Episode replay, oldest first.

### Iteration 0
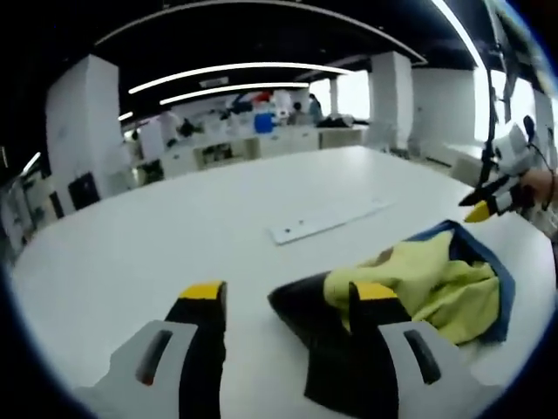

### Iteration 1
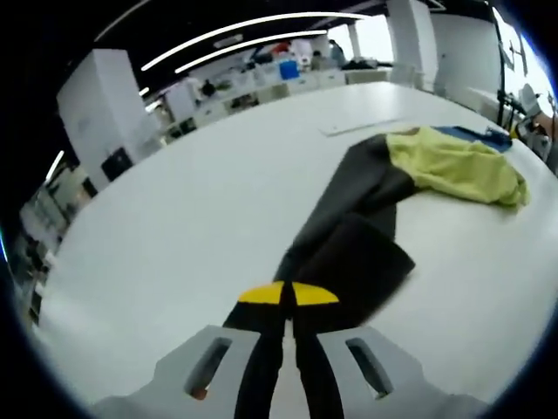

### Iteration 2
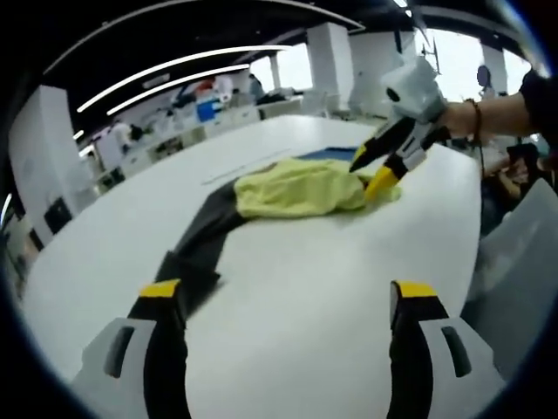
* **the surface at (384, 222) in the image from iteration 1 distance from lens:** 0.2 m
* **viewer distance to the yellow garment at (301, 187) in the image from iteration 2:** 0.3 m

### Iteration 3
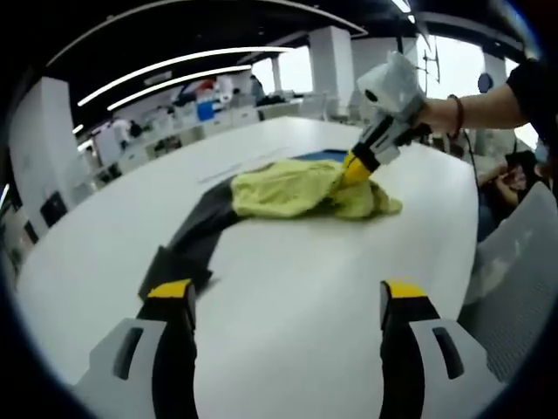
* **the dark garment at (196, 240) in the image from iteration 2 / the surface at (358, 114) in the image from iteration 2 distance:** 3.7 m
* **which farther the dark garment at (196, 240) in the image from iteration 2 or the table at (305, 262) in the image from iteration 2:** the dark garment
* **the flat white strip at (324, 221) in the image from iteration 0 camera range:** 0.4 m
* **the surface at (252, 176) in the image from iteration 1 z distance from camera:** 0.3 m
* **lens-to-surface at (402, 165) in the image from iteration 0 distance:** 0.7 m
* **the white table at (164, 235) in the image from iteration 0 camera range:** 0.3 m
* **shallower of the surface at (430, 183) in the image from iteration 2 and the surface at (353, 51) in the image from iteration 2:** the surface at (430, 183) in the image from iteration 2
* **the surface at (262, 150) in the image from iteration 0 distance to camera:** 2.1 m
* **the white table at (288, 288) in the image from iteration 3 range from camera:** 0.2 m
